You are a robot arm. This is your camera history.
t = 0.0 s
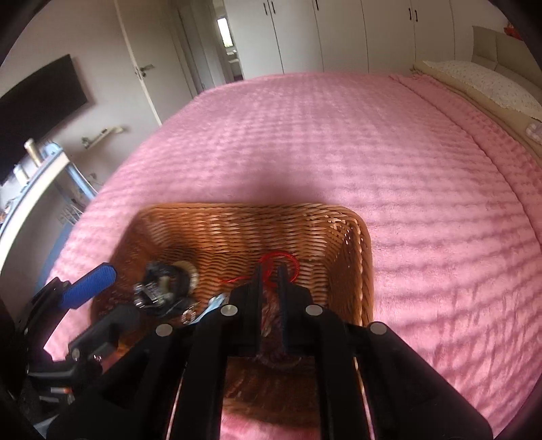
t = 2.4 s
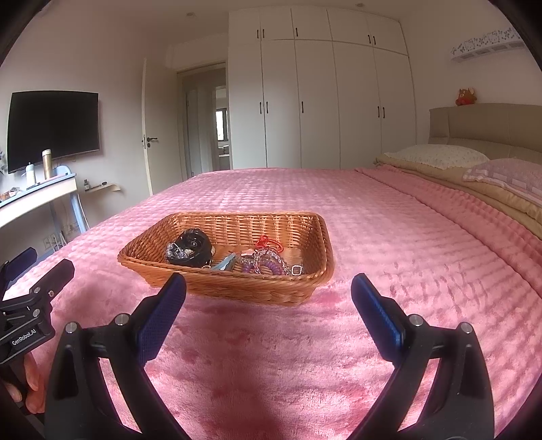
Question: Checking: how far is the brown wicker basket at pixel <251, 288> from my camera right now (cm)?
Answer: 21.5 centimetres.

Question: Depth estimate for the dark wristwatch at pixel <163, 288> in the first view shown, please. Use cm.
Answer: 20.0 centimetres.

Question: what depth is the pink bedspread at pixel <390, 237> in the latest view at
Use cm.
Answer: 38.6 centimetres.

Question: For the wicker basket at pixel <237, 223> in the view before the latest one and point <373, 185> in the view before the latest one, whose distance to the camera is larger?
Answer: Point <373, 185> in the view before the latest one.

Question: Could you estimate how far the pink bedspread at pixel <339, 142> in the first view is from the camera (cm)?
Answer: 37.9 centimetres.

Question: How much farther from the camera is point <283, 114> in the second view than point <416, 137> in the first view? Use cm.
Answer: 153.8 centimetres.

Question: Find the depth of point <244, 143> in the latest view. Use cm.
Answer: 203.2 centimetres.

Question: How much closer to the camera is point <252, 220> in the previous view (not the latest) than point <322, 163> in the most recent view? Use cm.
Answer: 182.8 centimetres.

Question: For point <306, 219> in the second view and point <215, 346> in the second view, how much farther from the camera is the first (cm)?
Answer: 17.6 centimetres.

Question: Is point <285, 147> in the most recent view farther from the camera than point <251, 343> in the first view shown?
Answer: Yes.

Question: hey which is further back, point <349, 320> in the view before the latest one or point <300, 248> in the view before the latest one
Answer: Point <300, 248> in the view before the latest one.

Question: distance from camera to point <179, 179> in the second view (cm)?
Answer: 277.7 centimetres.

